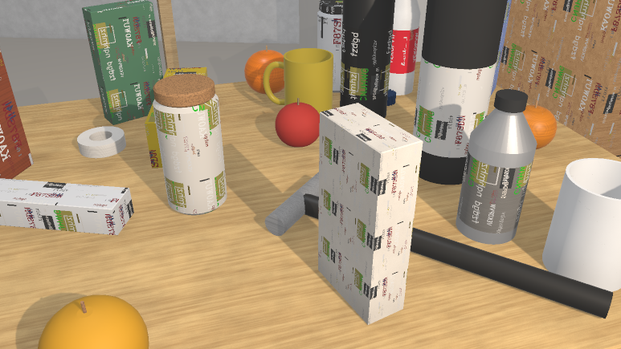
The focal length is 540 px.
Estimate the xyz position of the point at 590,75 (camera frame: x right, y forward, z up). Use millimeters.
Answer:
(916, 1789, 324)

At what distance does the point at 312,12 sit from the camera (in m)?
2.451

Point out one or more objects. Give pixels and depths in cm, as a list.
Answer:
- hammer [462,257]: 54.1 cm
- bottle [496,172]: 54.7 cm
- box [124,57]: 81.6 cm

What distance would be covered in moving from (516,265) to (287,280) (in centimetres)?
22.2

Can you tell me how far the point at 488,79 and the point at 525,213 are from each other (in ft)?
0.538

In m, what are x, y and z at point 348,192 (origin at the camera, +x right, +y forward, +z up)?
(0.032, 0.457, -0.015)

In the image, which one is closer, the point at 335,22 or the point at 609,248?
the point at 609,248

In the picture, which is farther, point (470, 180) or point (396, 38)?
point (396, 38)

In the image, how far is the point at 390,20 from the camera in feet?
2.574

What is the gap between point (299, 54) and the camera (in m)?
0.847

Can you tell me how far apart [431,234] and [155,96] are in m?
0.326

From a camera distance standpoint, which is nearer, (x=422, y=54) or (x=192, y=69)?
(x=422, y=54)

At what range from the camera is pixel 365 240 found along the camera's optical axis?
0.453 meters

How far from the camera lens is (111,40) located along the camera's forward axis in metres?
0.792

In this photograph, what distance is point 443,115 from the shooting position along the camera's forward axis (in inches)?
25.65

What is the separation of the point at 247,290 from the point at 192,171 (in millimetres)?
153

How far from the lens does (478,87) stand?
63.2cm

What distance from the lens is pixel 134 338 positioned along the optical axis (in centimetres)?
40.4
